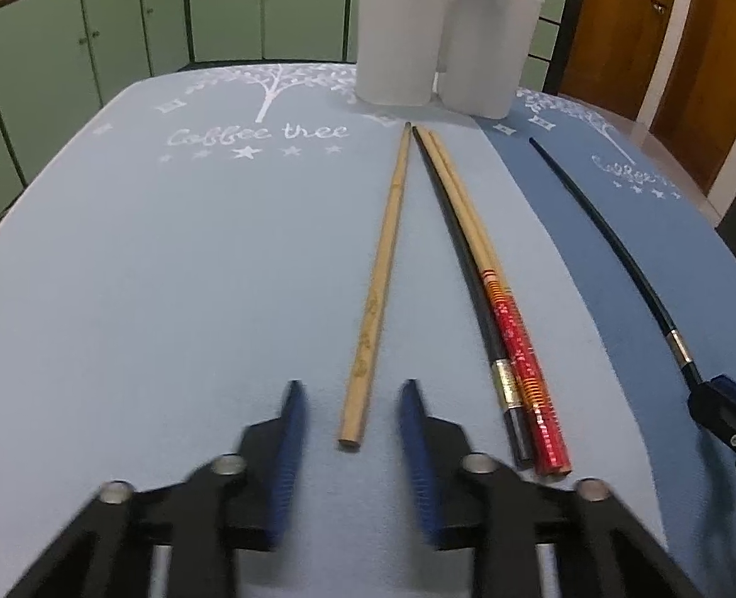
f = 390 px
What's the 3D distance pixel [591, 309] to pixel [480, 461]? Roughly is fine. ~0.12 m
How far away does pixel [250, 455] sit from the point where this was shot? Roughly is fine. ~0.09 m
Which is the more distant of pixel [591, 309] and pixel [295, 90]? pixel [295, 90]
Find the distance between pixel [284, 383] and the camera. Roughly is fine. ~0.13 m
